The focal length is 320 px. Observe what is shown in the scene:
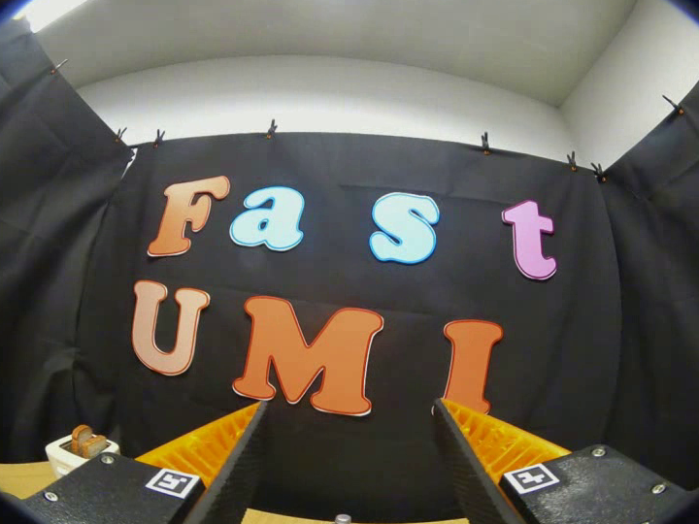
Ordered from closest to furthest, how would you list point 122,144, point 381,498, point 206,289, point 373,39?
point 381,498 → point 206,289 → point 122,144 → point 373,39

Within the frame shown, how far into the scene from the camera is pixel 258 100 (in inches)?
70.84

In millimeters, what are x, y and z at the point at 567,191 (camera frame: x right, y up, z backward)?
(737, 283, -873)

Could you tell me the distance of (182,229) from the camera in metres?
0.890

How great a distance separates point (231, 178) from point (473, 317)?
2.851ft

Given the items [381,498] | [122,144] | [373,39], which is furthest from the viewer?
[373,39]

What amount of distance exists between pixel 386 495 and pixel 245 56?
3100 mm

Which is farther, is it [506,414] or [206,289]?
[206,289]

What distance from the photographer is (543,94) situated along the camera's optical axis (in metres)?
1.990

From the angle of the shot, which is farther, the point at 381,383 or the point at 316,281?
the point at 316,281

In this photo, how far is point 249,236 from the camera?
847mm

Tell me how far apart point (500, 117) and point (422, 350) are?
2.108 metres

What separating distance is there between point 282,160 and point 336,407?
846mm

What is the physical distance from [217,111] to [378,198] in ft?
5.303

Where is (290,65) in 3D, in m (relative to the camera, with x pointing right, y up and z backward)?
(-0.443, 1.704, -1.931)

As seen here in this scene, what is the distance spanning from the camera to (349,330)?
0.725 metres

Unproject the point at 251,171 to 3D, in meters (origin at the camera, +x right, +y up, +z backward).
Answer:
(-0.318, 0.342, -0.968)

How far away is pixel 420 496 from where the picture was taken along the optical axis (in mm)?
581

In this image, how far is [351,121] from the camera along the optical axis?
1.774 meters

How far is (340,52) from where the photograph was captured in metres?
1.946

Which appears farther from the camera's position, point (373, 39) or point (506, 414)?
point (373, 39)

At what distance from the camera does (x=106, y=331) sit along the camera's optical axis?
2.605 feet

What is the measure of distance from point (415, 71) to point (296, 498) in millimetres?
2837
